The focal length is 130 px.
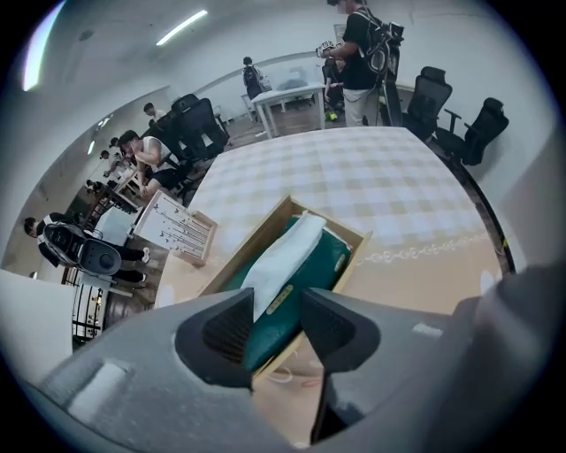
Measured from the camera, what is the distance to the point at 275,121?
2634mm

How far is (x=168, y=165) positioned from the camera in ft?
4.212

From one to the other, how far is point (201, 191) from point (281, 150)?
301mm

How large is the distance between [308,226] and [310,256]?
1.08 inches

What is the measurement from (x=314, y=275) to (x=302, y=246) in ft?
0.099

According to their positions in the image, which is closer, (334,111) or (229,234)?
(229,234)

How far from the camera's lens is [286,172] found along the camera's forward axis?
1.113 feet

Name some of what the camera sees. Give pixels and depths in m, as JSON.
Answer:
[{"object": "white tissue", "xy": [285, 254], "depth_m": 0.106}, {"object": "wooden holder", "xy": [258, 232], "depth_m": 0.165}, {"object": "dark green tissue pack", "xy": [314, 281], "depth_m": 0.111}, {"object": "small wooden card rack", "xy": [176, 228], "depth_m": 0.220}]

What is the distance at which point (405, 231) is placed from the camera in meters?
0.186

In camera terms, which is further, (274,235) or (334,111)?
(334,111)

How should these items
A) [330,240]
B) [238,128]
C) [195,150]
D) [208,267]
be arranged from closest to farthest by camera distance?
[330,240], [208,267], [195,150], [238,128]

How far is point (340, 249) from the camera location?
12.0 cm

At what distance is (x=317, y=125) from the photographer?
2105 millimetres

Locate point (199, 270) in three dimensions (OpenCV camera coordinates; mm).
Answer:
(-173, 97, 251)

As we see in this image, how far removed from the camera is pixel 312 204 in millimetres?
265

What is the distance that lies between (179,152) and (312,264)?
2074 mm

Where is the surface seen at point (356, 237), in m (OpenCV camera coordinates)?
(0.088, 0.015, 0.142)

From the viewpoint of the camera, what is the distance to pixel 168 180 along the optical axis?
1.300 meters
